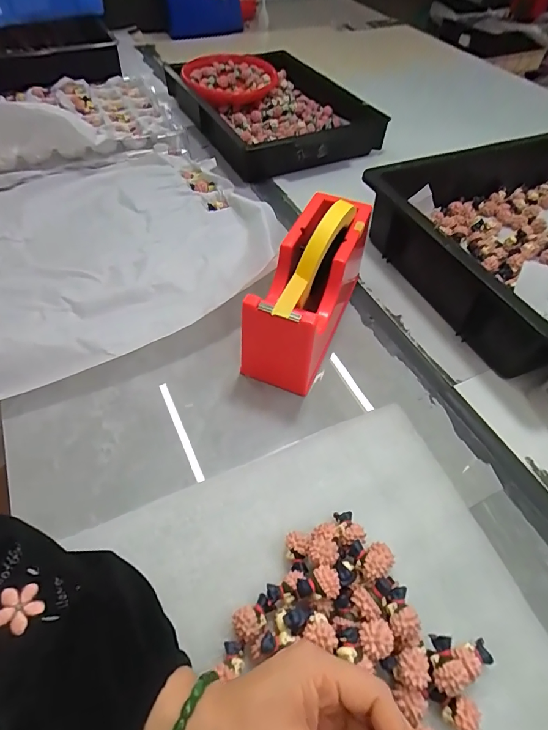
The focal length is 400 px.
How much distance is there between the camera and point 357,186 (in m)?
0.726

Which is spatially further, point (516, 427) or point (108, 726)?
point (516, 427)

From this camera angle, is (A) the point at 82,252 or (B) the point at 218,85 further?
(B) the point at 218,85

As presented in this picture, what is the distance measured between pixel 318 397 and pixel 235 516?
141 millimetres

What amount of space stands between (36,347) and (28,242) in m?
0.195

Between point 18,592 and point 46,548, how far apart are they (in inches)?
1.36

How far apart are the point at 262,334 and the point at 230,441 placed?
10.2 cm

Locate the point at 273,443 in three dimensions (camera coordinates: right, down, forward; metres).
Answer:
(0.000, 0.073, 0.373)

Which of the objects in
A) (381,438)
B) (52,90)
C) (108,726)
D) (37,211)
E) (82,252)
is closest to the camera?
(108,726)

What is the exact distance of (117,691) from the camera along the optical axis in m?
0.221

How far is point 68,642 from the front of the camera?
0.226 m

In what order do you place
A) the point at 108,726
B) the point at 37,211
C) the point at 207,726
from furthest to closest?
the point at 37,211 → the point at 108,726 → the point at 207,726

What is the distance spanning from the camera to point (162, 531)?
12.58 inches

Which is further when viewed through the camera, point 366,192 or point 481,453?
point 366,192

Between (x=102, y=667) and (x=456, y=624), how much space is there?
0.758 ft

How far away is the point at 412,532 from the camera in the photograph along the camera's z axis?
32.5cm

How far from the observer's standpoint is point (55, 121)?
0.549 m

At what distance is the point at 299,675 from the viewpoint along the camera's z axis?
203 millimetres

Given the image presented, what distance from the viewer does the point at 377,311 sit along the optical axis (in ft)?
1.598

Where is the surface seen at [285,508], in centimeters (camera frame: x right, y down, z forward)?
(1.0, 11.8, 33.3)

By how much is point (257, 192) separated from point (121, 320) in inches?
14.15

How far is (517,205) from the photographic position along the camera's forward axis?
0.603 metres

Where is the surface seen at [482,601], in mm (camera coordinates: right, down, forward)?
(152, 172, 295)
